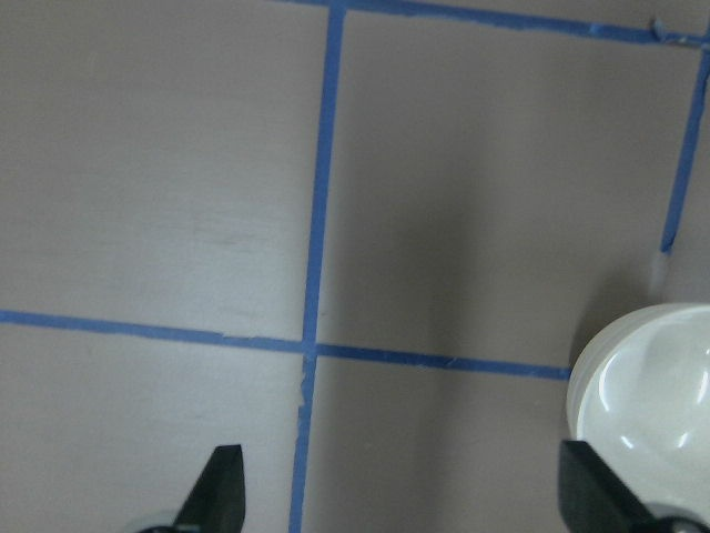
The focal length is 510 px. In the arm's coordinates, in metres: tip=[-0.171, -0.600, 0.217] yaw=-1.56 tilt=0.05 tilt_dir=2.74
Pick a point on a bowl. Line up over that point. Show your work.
Bowl: pixel (656, 383)
Spot straight below the gripper: (383, 300)
Gap right in the picture ≈ 0.200 m
Gap up in the picture ≈ -0.066 m
Picture right, in the arm's axes = (cos(yaw), sin(yaw)) = (cos(-1.56), sin(-1.56)) = (0.011, -1.000)
Picture up, in the arm's axes = (-sin(yaw), cos(yaw)) = (1.000, 0.011)
Move = gap right × picture right + gap up × picture up = 0.200 × (0.011, -1.000) + (-0.066) × (1.000, 0.011) = (-0.064, -0.201) m
Goal = tip + move = (-0.171, -0.600) + (-0.064, -0.201) = (-0.235, -0.801) m
Length of the move = √((-0.064)² + (-0.201)²) = 0.211 m
Lined up already (within 0.02 m)? 0.211 ≥ 0.02, so no
